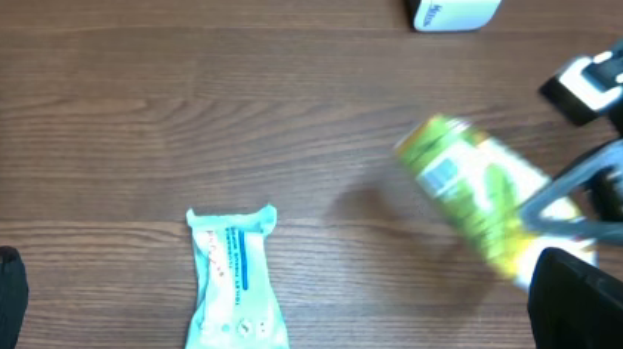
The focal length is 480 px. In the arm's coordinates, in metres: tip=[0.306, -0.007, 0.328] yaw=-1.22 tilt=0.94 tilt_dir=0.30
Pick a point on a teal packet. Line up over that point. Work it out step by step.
Teal packet: at (236, 339)
Spot straight below the gripper: (236, 333)
Offset right in the picture ≈ 0.000 m
Offset up in the picture ≈ -0.004 m
Picture right, in the arm's axes = (cos(yaw), sin(yaw)) = (cos(-1.22), sin(-1.22)) = (0.344, -0.939)
Picture up, in the arm's axes = (-sin(yaw), cos(yaw)) = (0.939, 0.344)
Move = offset right × picture right + offset up × picture up = 0.000 × (0.344, -0.939) + (-0.004) × (0.939, 0.344) = (-0.004, -0.001) m
Goal = tip + move = (0.306, -0.007) + (-0.004, -0.001) = (0.302, -0.008) m
Length of the move = √((-0.004)² + (-0.001)²) = 0.004 m
Lined up before moving (within 0.02 m)? 0.004 < 0.02, so yes
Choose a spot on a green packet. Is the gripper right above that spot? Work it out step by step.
Green packet: at (480, 179)
Spot straight below the gripper: (236, 333)
Offset right in the picture ≈ 0.149 m
Offset up in the picture ≈ 0.086 m
Picture right, in the arm's axes = (cos(yaw), sin(yaw)) = (cos(-1.22), sin(-1.22)) = (0.344, -0.939)
Picture up, in the arm's axes = (-sin(yaw), cos(yaw)) = (0.939, 0.344)
Move = offset right × picture right + offset up × picture up = 0.149 × (0.344, -0.939) + 0.086 × (0.939, 0.344) = (0.132, -0.110) m
Goal = tip + move = (0.306, -0.007) + (0.132, -0.110) = (0.438, -0.117) m
Length of the move = √(0.132² + (-0.110)²) = 0.172 m
Lined up (within 0.02 m)? 0.172 ≥ 0.02, so no
